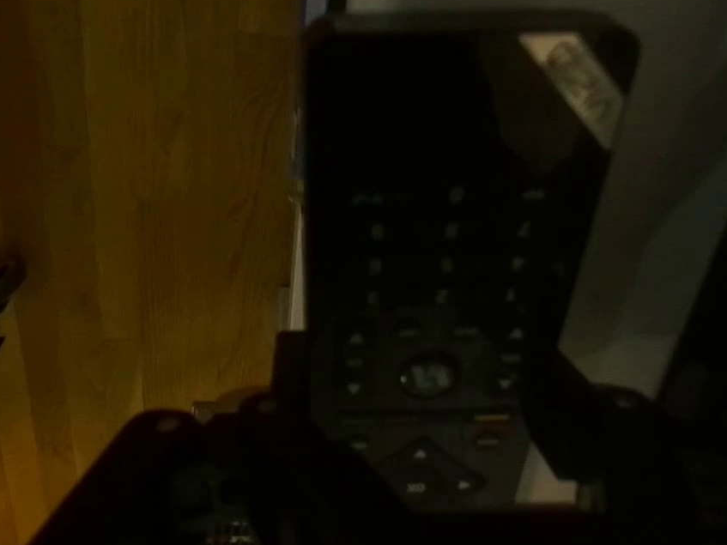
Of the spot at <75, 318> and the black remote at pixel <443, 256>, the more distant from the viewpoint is the spot at <75, 318>.
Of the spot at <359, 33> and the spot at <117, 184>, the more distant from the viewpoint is the spot at <117, 184>.
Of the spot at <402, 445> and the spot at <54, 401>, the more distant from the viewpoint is the spot at <54, 401>.
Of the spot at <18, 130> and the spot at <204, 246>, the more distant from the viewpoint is the spot at <204, 246>.
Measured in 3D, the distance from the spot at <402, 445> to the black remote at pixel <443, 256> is 2 inches.
